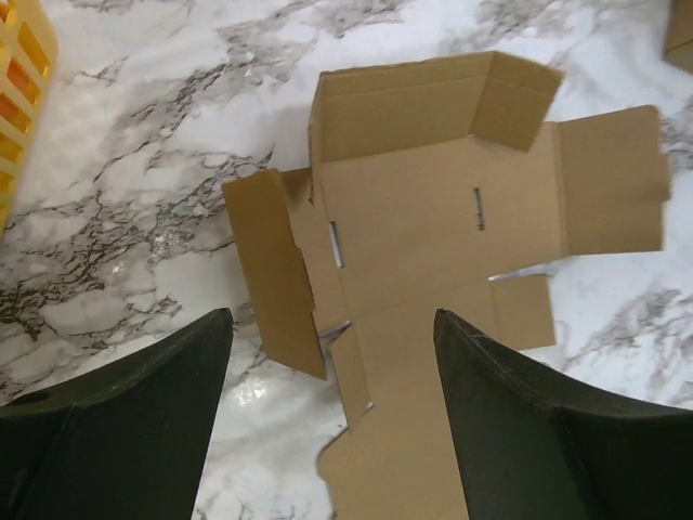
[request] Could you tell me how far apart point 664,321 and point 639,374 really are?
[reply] 5.1 cm
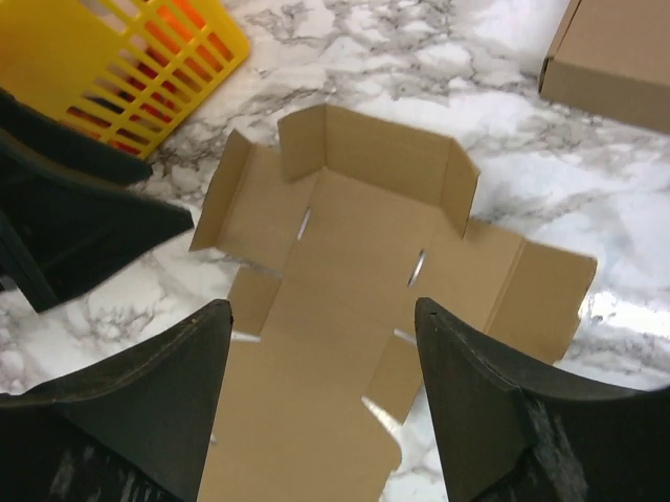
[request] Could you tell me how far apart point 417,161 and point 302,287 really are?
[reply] 14.2 cm
